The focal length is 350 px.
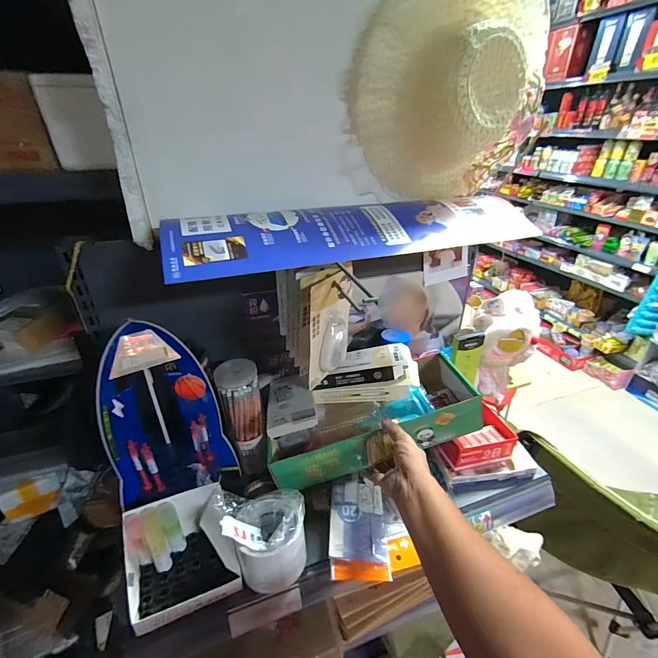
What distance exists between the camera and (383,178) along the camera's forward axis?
59.0 cm

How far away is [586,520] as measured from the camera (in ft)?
2.875

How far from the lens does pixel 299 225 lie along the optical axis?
46.9 centimetres

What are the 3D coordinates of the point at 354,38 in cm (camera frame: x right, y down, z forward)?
(3.4, -39.9, 48.0)

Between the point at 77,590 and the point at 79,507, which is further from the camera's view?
the point at 77,590

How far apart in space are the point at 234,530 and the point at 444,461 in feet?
1.209

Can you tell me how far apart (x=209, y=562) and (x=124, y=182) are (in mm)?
532

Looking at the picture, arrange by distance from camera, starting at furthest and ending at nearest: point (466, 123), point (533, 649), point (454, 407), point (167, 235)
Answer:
1. point (454, 407)
2. point (466, 123)
3. point (167, 235)
4. point (533, 649)

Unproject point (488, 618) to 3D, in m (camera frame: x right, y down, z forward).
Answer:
(0.134, 0.242, 0.293)

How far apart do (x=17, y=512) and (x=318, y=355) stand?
98.7 centimetres

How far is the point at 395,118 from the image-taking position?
52.6 cm

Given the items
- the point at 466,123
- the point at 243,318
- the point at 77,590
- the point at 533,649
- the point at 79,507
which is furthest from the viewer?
the point at 77,590

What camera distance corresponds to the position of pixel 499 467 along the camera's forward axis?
633 mm

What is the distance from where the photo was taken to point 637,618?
101.5 cm

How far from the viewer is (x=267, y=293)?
60.3 centimetres

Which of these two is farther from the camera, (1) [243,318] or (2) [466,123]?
(1) [243,318]

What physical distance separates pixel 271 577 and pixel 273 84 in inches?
26.83

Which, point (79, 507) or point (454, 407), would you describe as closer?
point (454, 407)

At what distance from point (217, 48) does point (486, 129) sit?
380 mm

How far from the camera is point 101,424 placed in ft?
1.466

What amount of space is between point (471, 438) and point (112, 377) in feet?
1.884

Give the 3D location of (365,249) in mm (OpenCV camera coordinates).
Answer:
(48, -105, 464)

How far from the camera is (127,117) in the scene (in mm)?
447
